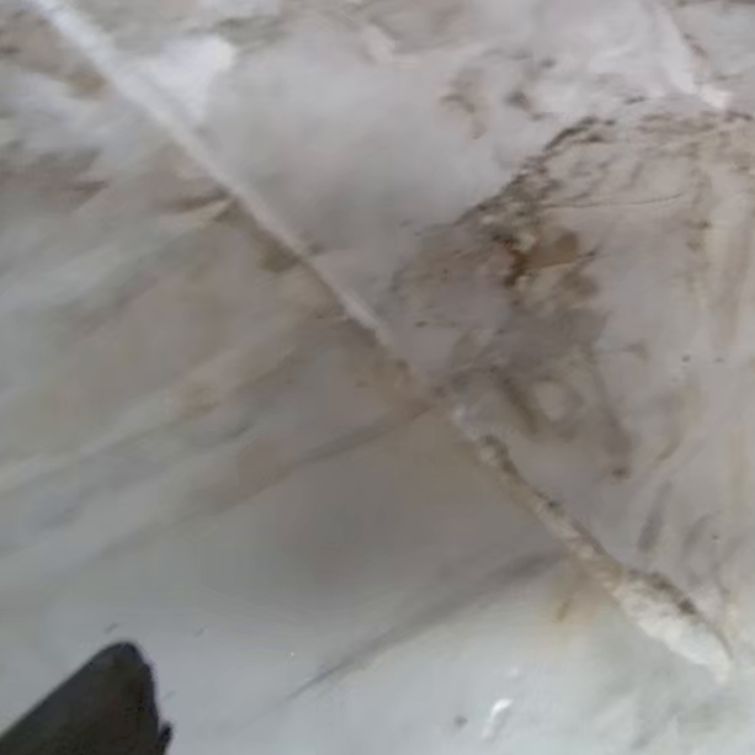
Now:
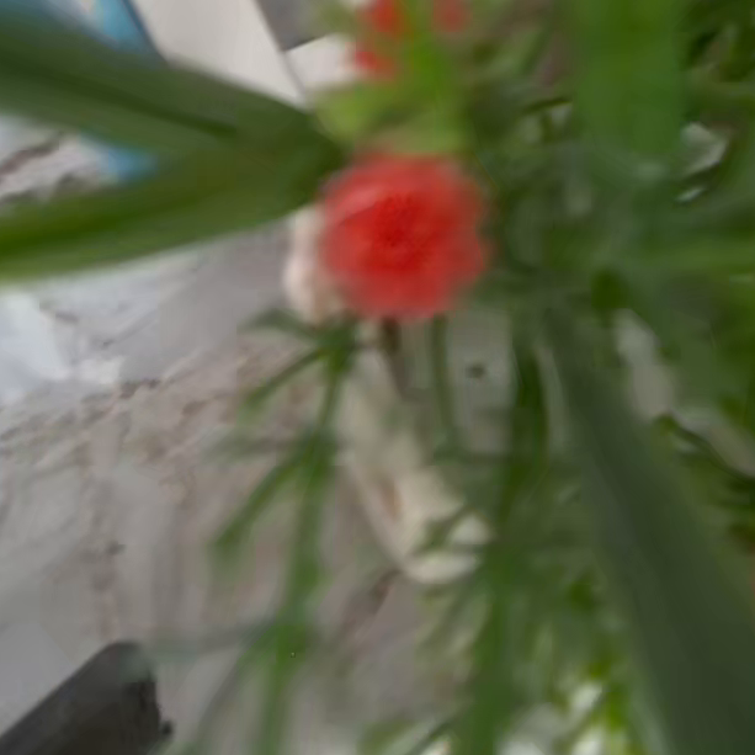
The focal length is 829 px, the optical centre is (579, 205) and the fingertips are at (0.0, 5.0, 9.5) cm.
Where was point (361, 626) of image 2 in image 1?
out of view
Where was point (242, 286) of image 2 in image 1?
out of view
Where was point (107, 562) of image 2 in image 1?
[699, 232]
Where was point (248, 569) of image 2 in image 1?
out of view
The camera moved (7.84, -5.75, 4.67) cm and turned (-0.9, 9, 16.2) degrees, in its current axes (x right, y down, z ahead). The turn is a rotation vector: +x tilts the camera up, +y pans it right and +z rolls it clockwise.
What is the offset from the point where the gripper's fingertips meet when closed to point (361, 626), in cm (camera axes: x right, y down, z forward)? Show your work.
Same point in image 1: out of view, so can't triangulate
Depth ≈ 14.8 cm
Right of the camera ≈ -3.9 cm
Down from the camera ≈ 7.0 cm
From the fingertips = (right, down, depth) - fingertips = (-3.9, 7.0, 14.8) - (0.0, 5.0, 9.5) = (-3.9, 2.0, 5.3) cm
Is that point where the fingertips would close? no
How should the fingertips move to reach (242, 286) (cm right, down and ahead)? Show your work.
Same point in image 1: out of view, so can't triangulate
Depth ≈ 15.6 cm
Right of the camera = (x - centre x) · depth / focal length = (242 - 579) · 15.6 / 829 = -6.3 cm
Down from the camera = (y - centre y) · depth / focal length = (286 - 205) · 15.6 / 829 = 1.5 cm
From the fingertips = (right, down, depth) - fingertips = (-6.3, 1.5, 15.6) - (0.0, 5.0, 9.5) = (-6.3, -3.5, 6.1) cm
Is that point where the fingertips would close? no
